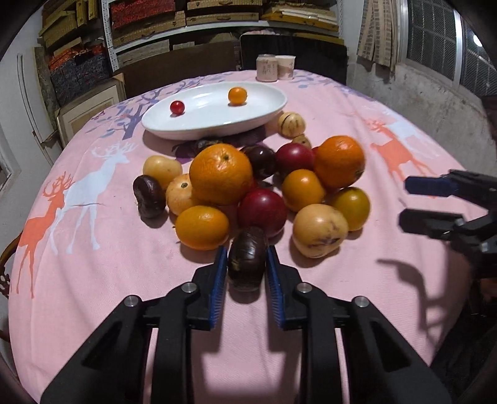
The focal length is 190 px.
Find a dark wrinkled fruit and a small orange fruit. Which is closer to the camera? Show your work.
Dark wrinkled fruit: at (147, 190), depth ≈ 15.1 cm
Small orange fruit: at (202, 227), depth ≈ 12.8 cm
Depths: 12.8 < 15.1
Answer: small orange fruit
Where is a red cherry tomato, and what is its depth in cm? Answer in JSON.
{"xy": [176, 107], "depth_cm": 31.1}
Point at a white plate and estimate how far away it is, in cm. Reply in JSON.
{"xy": [209, 114], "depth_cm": 31.6}
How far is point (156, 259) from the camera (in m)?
0.14
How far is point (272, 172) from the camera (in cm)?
17.4
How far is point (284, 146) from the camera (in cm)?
17.8
